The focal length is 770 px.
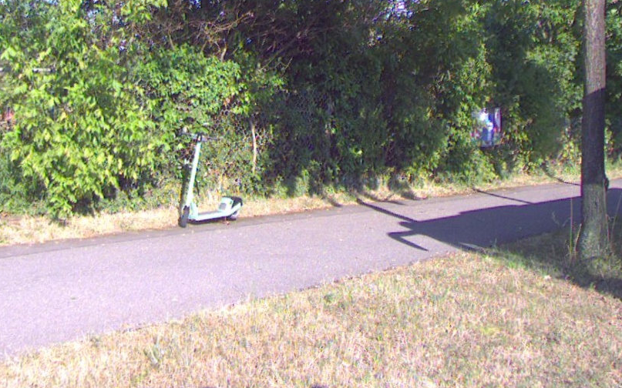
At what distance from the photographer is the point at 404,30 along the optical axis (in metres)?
15.1

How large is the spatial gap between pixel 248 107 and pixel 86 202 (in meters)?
3.30

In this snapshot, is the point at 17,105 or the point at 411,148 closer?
the point at 17,105

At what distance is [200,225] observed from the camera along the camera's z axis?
31.0 ft

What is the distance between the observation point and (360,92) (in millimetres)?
14489

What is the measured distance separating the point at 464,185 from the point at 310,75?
4.69 m

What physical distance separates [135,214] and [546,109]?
1449cm

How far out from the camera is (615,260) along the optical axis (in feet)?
26.4

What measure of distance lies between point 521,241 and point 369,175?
15.9ft

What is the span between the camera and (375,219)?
36.7 feet

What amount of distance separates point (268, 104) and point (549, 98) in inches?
549

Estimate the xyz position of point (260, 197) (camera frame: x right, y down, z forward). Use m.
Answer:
(-0.79, 0.05, 11.93)

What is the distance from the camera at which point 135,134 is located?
8345mm

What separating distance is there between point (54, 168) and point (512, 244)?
17.9ft

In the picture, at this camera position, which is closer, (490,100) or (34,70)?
(34,70)

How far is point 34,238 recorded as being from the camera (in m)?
7.91

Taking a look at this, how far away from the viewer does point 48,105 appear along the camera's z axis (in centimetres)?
799

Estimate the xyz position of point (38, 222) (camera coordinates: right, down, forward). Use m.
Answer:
(-3.09, 0.33, 8.39)

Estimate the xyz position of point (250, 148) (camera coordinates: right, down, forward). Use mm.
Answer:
(-941, -686, 11972)

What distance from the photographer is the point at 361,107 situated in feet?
47.6

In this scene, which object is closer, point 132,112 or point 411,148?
point 132,112

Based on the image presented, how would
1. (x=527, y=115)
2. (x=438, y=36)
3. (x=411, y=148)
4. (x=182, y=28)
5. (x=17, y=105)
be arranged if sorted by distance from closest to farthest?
1. (x=17, y=105)
2. (x=182, y=28)
3. (x=438, y=36)
4. (x=411, y=148)
5. (x=527, y=115)

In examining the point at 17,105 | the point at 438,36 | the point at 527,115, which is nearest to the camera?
the point at 17,105
